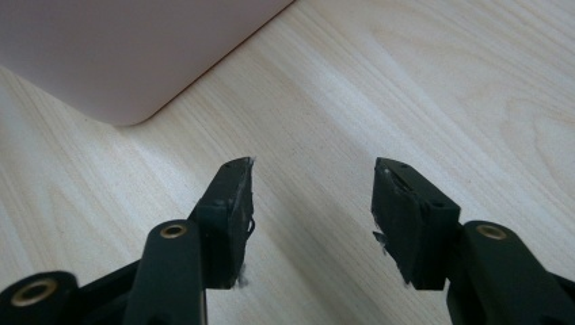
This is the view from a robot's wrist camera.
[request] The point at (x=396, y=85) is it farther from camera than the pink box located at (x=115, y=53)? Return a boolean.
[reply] true
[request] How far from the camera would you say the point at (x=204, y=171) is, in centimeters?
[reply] 13.8
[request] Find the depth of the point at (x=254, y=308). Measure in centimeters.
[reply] 11.9
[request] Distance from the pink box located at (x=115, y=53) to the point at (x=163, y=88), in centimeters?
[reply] 3.0
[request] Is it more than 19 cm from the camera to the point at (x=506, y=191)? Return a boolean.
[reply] false
